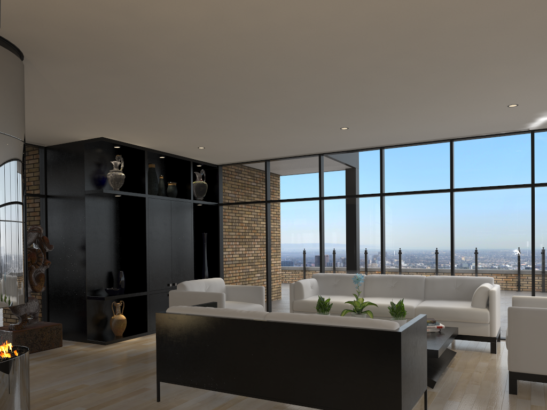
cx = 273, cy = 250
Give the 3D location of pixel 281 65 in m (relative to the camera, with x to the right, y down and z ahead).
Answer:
(0.07, -1.48, 3.77)

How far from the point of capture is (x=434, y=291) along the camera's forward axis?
634 cm

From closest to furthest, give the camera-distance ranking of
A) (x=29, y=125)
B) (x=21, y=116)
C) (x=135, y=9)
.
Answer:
1. (x=135, y=9)
2. (x=21, y=116)
3. (x=29, y=125)

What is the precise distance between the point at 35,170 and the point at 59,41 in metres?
3.86

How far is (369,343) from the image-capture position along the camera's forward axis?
304 cm

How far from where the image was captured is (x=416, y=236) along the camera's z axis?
22.4 ft

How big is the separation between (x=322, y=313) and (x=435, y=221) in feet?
8.09

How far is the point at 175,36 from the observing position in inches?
127

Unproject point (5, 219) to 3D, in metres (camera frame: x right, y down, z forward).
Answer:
(-1.83, -0.21, 3.22)

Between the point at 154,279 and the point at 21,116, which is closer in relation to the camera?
the point at 21,116

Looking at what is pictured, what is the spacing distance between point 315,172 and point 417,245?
199 cm

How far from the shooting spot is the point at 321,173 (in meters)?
7.47

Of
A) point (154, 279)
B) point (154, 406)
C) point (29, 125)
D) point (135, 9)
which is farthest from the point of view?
point (154, 279)

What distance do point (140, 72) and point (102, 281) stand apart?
3.55 m

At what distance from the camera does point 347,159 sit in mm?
7309

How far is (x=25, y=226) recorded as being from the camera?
138 inches

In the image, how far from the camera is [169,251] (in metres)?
7.28

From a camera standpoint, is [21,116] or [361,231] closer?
[21,116]

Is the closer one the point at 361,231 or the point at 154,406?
the point at 154,406

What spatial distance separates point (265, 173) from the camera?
796 cm

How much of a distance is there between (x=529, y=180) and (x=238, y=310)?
4572 millimetres

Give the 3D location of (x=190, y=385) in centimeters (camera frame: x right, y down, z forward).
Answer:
(-66, 108, 376)

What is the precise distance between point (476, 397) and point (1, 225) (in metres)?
3.88
